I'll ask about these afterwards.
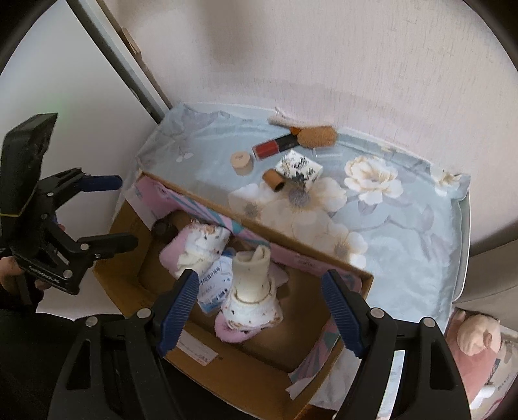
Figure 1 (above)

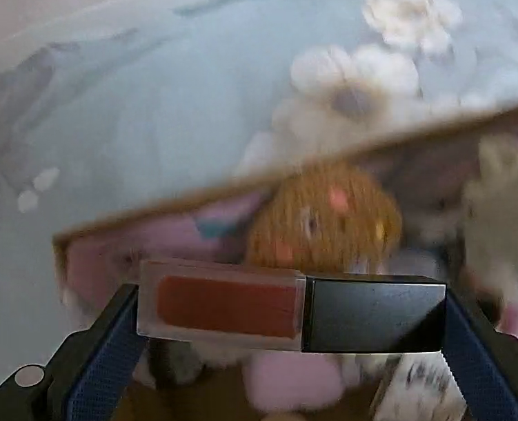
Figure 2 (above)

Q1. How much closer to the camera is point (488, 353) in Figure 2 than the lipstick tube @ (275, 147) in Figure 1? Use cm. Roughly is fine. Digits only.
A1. 24

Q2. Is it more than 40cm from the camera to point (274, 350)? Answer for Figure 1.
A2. no

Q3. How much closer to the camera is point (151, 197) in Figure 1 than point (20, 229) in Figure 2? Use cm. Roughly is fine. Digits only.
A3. 4

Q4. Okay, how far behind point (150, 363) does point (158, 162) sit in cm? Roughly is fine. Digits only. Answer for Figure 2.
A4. 6

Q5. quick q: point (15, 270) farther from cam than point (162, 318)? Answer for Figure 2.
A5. yes

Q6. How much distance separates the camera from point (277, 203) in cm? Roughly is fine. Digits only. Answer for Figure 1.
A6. 29

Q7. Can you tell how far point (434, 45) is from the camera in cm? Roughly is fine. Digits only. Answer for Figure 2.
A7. 37

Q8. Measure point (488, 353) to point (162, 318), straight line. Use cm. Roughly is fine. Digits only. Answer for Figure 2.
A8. 8

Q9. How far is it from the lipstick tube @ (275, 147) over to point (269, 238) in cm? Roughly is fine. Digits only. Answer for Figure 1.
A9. 19

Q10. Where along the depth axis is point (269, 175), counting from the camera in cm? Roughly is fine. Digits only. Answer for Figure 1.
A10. 30

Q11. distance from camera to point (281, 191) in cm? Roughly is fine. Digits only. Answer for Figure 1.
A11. 29

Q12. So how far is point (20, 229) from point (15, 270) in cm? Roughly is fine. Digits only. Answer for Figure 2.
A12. 3

